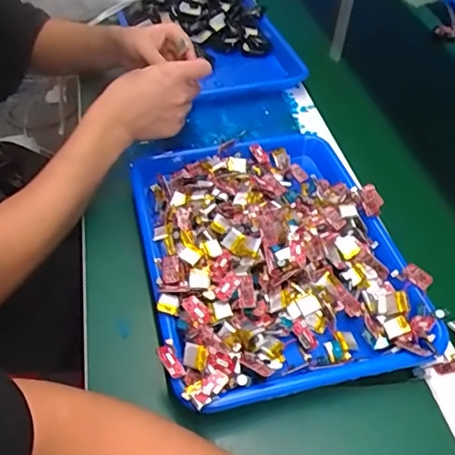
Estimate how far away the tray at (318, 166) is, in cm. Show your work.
Opposite edges: (166, 379), (447, 327)
True span ≈ 29.9 cm
Span in pixels = √((447 - 166)² + (379 - 327)²) = 286 px
Focal length ≈ 530 px
Distance from the camera = focal length · true span / span in pixels = 530 · 29.9 / 286 = 55.4 cm
